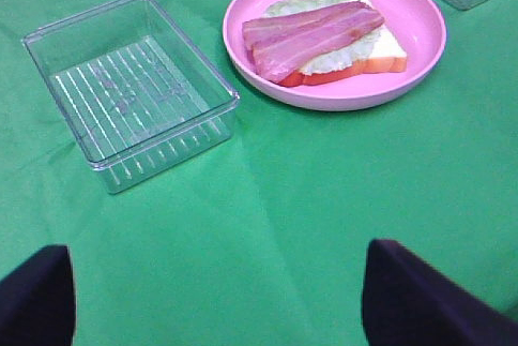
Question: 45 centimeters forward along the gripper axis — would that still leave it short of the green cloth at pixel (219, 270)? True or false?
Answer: false

